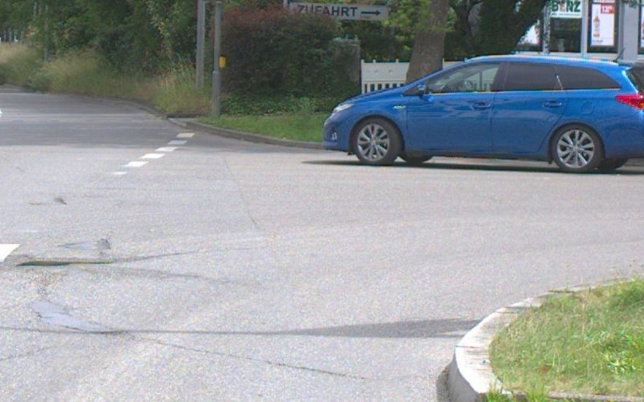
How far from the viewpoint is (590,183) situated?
31104 millimetres

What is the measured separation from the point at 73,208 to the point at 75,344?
1100cm

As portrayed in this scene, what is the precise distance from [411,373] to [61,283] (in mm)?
4743

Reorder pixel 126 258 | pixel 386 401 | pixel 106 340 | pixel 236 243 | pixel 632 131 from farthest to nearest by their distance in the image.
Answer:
1. pixel 632 131
2. pixel 236 243
3. pixel 126 258
4. pixel 106 340
5. pixel 386 401

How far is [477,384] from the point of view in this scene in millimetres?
11701

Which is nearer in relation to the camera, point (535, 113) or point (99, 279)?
point (99, 279)

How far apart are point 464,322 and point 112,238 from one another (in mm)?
6347

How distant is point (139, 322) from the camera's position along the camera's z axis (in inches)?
587

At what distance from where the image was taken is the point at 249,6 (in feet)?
180

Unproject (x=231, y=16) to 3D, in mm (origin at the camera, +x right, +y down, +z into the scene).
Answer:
(-1953, -3956, 58817)

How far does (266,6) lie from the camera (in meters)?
55.1

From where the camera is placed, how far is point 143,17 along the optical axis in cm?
7485

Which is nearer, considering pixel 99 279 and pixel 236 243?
pixel 99 279

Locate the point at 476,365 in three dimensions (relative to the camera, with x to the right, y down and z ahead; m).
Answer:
(0.70, 0.74, 12.48)

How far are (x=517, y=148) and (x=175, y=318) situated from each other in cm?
1961

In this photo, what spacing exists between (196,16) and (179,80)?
6201 millimetres

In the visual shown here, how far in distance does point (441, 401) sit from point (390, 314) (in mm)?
3481

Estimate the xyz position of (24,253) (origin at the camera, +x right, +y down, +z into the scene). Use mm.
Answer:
(-2092, 368, 19180)

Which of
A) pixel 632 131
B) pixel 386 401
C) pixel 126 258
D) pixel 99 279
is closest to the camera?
pixel 386 401

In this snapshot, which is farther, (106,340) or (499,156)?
(499,156)

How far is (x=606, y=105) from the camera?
111 feet

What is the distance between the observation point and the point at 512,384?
11456mm

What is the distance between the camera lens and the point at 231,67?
5534 centimetres
